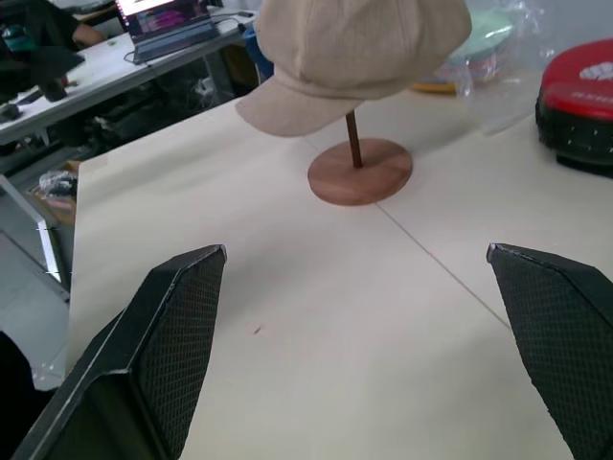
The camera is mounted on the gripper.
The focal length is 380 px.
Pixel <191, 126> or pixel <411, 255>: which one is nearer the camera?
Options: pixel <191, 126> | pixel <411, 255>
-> pixel <411, 255>
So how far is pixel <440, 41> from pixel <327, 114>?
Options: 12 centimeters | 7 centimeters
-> 12 centimeters
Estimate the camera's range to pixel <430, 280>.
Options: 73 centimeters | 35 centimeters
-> 35 centimeters
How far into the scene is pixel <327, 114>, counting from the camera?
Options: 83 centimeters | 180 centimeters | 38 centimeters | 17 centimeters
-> 38 centimeters
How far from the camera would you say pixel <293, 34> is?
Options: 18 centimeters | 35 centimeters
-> 35 centimeters
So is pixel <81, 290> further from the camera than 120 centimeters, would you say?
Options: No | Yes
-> No
